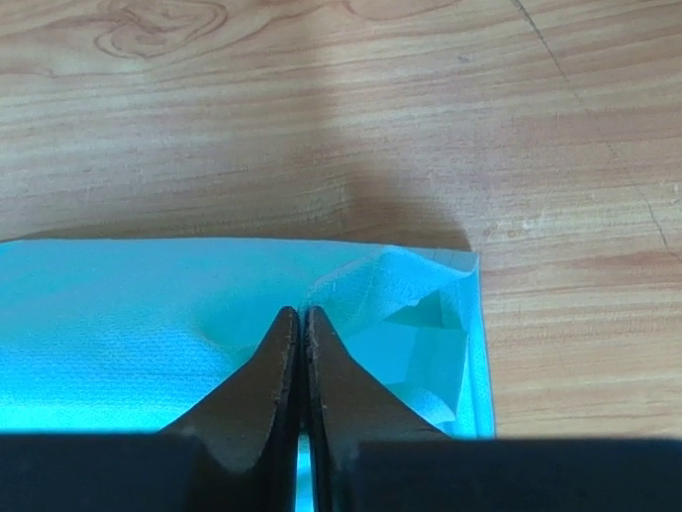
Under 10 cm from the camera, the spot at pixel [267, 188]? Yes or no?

No

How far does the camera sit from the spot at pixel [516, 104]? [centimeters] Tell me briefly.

22.3 cm.

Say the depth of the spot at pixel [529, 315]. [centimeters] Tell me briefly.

Estimated at 24.8 cm.

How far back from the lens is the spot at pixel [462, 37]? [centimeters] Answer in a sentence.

The spot at pixel [462, 37] sits about 21.5 cm away.

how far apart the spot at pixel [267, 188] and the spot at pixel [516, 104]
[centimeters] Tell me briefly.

9.2 cm or so.

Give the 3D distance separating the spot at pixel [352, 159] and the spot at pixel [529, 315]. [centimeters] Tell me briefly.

Just about 9.1 cm.

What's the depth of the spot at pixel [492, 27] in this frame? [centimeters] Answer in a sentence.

It's 21.4 cm away.

